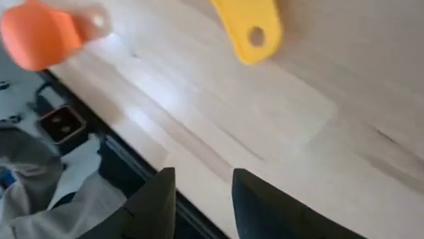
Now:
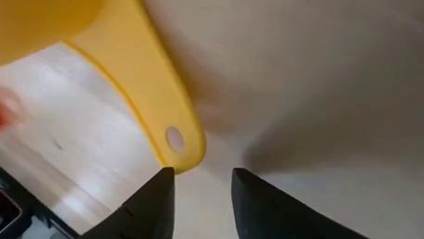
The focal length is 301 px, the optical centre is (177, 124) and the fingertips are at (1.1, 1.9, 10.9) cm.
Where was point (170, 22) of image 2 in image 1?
out of view
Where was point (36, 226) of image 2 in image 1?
[92, 142]
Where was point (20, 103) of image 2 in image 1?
[108, 18]
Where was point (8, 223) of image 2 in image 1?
[72, 133]
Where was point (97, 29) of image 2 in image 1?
out of view
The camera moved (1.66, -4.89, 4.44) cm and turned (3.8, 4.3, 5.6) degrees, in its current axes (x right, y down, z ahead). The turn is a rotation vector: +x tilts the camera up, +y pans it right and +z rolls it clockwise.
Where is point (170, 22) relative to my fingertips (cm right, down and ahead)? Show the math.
Same point in image 1: out of view, so can't triangulate
Depth by eye: about 9.8 cm
Right of the camera = (x - centre x) * depth / focal length = (170 - 177) * 9.8 / 301 = -0.2 cm
Down from the camera = (y - centre y) * depth / focal length = (22 - 124) * 9.8 / 301 = -3.3 cm
Offset = (right, down, depth) - fingertips = (-0.2, -3.3, 9.8) - (1.1, 1.9, 10.9) = (-1.3, -5.2, -1.1) cm
Between the fingers? no
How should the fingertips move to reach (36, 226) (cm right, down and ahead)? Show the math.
Same point in image 1: (92, 142)
Lens distortion: small
With the camera's turn undone = (92, 142) rotated by (-3.8, -4.3, -5.6) degrees = (70, 172)
Shift in y = 172 - 226 = -54 px
Pixels from centre = 172 - 124 = 48 px
Depth = (focal length * move down - pixels from centre * move ahead) / shift = (301 * (-4.89) - 48 * 4.44) / (-54) = (-1471.89 - 213.12) / (-54) = -1685.01 / (-54) = 31.2 cm
Right of the camera = (x - centre x) * depth / focal length = (36 - 177) * 31.2 / 301 = -14.6 cm
Down from the camera = (y - centre y) * depth / focal length = (226 - 124) * 31.2 / 301 = 10.6 cm
Offset = (right, down, depth) - fingertips = (-14.6, 10.6, 31.2) - (1.1, 1.9, 10.9) = (-15.7, 8.7, 20.3) cm
Between the fingers? no
